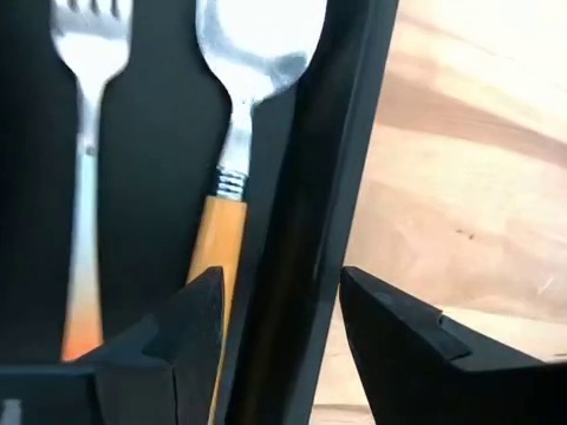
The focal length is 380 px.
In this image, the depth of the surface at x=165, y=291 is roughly 12.4 cm.
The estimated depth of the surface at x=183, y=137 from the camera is 12.4 cm.
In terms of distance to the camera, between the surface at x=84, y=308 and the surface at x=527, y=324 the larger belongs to the surface at x=527, y=324.
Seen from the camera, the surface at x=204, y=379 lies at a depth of 7.7 cm.
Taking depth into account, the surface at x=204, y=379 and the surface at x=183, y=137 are 7.7 cm apart.
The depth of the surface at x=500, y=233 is 20.0 cm.
